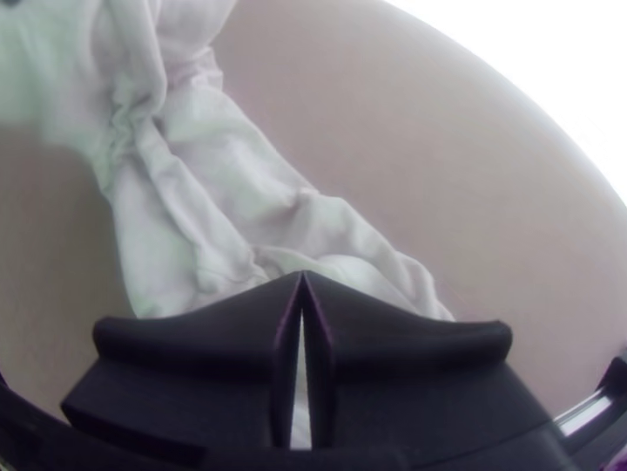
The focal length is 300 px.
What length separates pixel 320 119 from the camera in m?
0.22

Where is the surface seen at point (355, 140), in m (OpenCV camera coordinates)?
(0.032, -0.071, 0.216)

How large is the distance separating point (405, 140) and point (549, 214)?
146mm

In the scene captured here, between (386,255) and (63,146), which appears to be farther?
(63,146)

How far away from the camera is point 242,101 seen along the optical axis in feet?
0.75

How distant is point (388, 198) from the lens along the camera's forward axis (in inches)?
7.94

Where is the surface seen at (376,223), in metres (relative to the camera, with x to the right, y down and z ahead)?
(0.042, -0.007, 0.195)

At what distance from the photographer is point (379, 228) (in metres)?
0.19

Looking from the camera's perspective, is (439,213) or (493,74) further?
(493,74)

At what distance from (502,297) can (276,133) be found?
208 mm

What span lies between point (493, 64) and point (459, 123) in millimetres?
127

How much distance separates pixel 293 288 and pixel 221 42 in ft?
0.96

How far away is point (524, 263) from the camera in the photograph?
187 millimetres

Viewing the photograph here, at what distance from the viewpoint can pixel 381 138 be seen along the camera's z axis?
0.22m

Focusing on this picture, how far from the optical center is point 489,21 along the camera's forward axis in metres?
0.29

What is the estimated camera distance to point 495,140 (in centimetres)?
22.0

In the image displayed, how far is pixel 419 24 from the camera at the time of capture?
27.2 centimetres

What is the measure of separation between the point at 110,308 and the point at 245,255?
0.388 ft

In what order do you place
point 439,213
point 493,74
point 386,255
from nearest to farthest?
point 386,255, point 439,213, point 493,74

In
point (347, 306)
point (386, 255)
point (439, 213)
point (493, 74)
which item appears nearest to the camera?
point (347, 306)

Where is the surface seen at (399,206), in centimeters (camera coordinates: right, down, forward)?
(5.9, -1.9, 20.0)

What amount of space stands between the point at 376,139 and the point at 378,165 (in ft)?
0.08
